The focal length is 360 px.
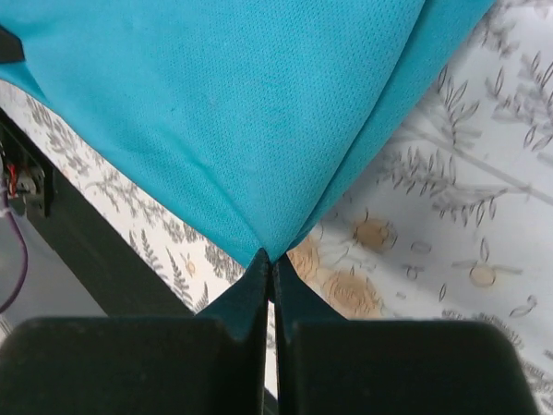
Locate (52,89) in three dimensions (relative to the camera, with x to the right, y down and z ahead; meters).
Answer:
(-0.135, -0.071, 0.216)

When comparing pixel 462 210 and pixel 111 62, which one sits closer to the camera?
pixel 462 210

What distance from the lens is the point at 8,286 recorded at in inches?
23.36

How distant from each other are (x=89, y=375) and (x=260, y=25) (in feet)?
0.477

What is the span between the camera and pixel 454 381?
0.099ft

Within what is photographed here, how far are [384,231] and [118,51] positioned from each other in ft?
0.542

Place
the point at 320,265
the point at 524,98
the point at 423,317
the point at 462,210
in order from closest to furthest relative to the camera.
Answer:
the point at 524,98, the point at 462,210, the point at 423,317, the point at 320,265

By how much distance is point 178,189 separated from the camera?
0.179 metres

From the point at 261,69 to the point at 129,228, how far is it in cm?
20.3

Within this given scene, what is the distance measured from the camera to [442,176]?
0.470 feet

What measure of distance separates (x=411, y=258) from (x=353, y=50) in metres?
0.091

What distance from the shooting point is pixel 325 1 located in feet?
0.428

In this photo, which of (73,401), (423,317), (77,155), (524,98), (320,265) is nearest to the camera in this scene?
(73,401)

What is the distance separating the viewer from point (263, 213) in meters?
0.151

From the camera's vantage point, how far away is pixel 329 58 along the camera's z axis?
0.134 meters

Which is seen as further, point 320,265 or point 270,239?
point 320,265

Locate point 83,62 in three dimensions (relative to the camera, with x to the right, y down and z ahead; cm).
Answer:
(-11.0, -8.3, 20.5)

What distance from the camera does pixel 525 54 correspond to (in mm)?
117

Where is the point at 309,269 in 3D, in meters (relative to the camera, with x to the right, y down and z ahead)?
(0.018, 0.034, 0.198)

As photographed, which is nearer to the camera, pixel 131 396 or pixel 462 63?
pixel 131 396

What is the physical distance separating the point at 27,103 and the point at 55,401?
15.83 inches

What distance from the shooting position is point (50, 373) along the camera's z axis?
0.101ft

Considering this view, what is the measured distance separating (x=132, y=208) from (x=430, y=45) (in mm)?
241
